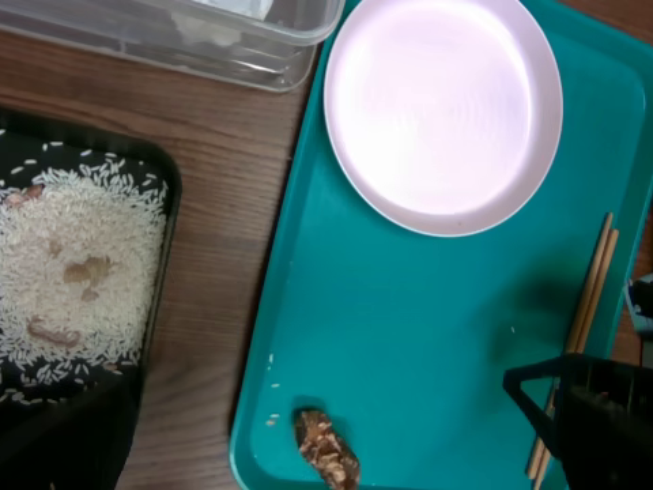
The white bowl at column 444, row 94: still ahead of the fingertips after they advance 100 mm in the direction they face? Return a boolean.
True
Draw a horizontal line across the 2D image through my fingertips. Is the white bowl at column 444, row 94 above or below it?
Above.
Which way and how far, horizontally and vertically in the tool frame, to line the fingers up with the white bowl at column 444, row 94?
Right by 7.2 cm; up by 2.9 cm.
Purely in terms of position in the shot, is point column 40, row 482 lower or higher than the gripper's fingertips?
Lower.
